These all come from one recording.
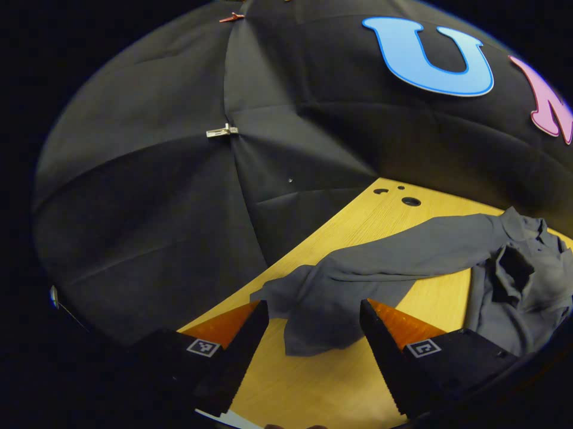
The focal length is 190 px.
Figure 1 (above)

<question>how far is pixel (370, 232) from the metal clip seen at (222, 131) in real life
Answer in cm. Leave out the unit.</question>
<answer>49.8</answer>
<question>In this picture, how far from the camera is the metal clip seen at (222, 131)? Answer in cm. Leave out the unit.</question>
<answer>49.1</answer>
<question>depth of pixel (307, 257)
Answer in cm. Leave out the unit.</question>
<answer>31.8</answer>
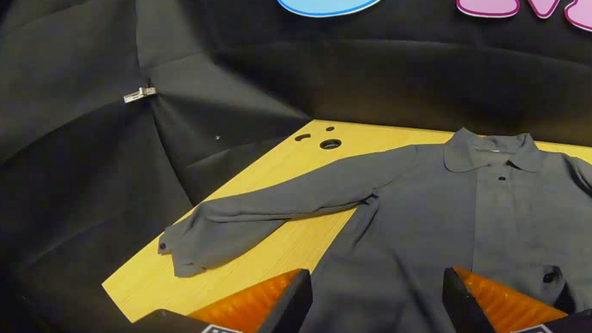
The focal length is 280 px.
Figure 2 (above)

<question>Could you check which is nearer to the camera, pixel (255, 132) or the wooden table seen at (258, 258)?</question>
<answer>wooden table seen at (258, 258)</answer>
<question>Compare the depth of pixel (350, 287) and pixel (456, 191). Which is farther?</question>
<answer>pixel (456, 191)</answer>
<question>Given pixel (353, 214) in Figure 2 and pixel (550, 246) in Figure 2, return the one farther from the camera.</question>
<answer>pixel (353, 214) in Figure 2</answer>
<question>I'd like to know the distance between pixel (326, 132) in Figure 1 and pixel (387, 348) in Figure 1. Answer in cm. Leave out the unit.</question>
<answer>61.3</answer>
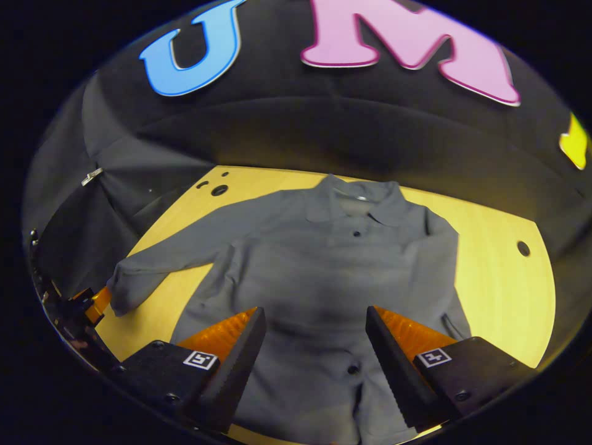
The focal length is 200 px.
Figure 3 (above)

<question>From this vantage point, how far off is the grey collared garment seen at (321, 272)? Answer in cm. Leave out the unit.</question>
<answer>29.0</answer>
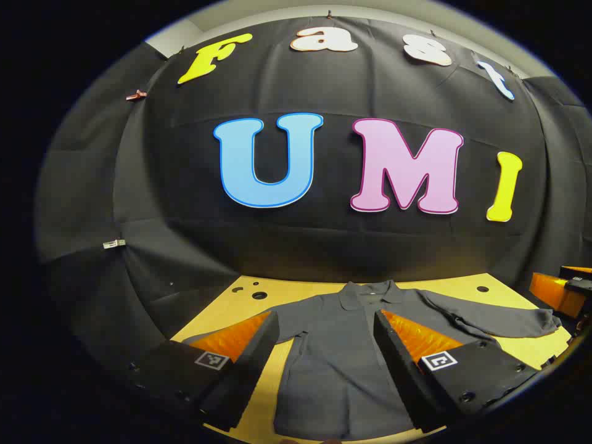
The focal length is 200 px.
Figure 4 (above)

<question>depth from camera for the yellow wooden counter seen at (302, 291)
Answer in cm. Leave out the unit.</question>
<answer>62.6</answer>
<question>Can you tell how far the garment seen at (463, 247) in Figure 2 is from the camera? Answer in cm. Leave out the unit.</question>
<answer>28.8</answer>
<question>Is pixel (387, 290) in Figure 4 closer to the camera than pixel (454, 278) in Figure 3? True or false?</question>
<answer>false</answer>
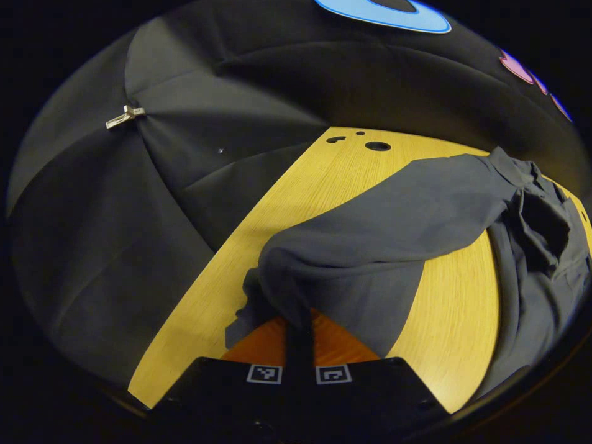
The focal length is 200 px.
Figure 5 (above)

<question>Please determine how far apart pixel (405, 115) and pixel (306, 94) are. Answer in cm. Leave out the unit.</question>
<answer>24.0</answer>
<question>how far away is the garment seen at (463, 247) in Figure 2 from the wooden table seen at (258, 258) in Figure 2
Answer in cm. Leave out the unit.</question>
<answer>28.5</answer>
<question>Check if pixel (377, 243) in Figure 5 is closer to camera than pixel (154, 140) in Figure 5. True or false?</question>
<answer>true</answer>
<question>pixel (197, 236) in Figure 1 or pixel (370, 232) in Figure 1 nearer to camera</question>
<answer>pixel (370, 232) in Figure 1</answer>
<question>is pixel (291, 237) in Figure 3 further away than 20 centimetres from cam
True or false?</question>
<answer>true</answer>
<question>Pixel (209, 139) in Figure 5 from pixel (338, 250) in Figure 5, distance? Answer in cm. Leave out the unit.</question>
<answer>44.3</answer>
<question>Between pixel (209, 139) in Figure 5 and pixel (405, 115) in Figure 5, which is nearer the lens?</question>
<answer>pixel (405, 115) in Figure 5</answer>
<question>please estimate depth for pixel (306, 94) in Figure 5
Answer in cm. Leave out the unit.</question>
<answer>38.9</answer>
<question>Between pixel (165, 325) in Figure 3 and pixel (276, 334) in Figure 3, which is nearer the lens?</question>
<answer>pixel (276, 334) in Figure 3</answer>
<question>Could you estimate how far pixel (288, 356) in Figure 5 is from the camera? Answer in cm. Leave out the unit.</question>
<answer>7.8</answer>
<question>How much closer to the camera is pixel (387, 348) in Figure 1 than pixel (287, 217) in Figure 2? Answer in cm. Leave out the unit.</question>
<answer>37.5</answer>
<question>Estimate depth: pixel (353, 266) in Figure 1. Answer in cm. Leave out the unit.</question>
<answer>23.6</answer>
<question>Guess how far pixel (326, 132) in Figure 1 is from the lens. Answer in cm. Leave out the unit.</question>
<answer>54.4</answer>
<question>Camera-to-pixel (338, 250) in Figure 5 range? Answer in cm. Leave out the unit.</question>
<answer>17.2</answer>
